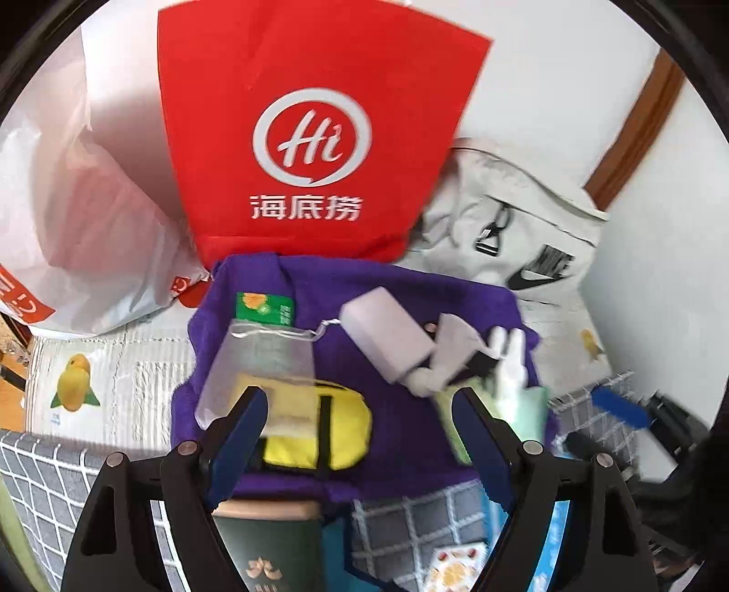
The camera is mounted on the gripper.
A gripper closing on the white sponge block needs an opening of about 56 mm.
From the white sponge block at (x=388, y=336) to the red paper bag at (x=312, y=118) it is 188 mm.
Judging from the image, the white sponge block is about 82 mm long.
